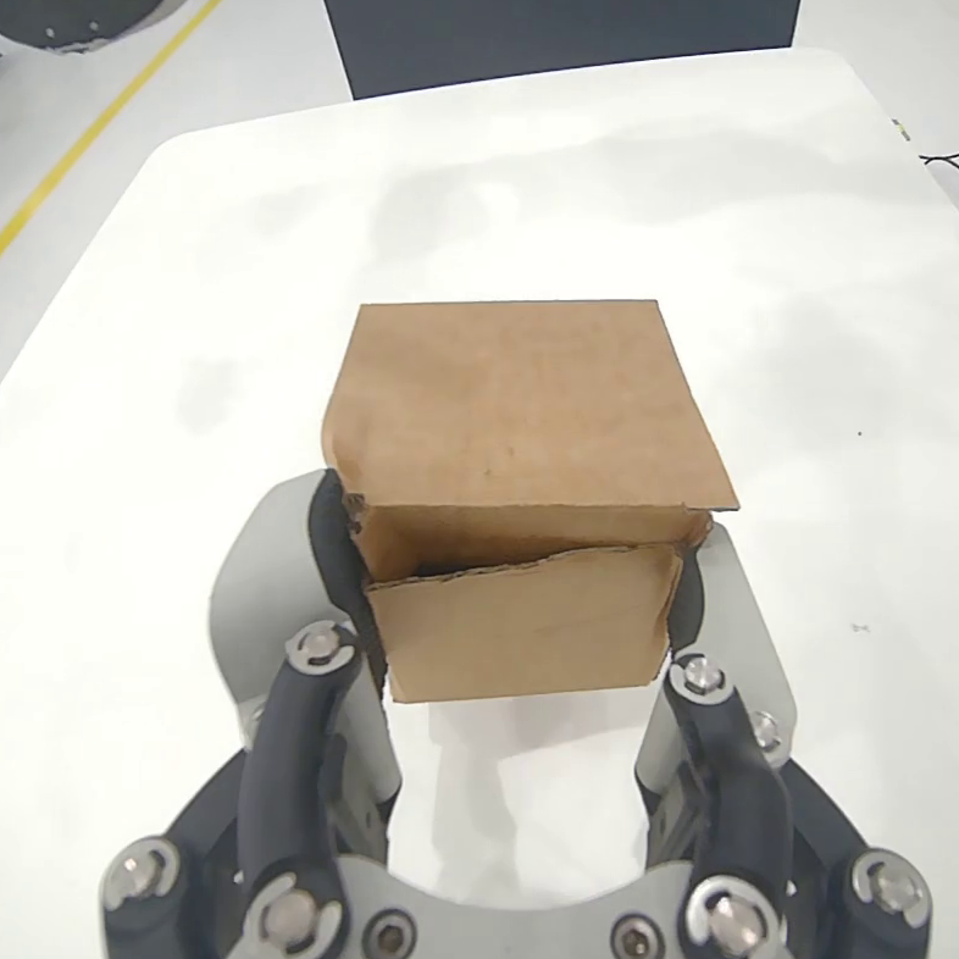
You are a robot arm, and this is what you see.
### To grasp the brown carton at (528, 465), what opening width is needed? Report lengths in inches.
It measures about 2.8 inches.

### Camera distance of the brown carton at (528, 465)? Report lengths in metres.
The camera is 0.111 metres from the brown carton at (528, 465).

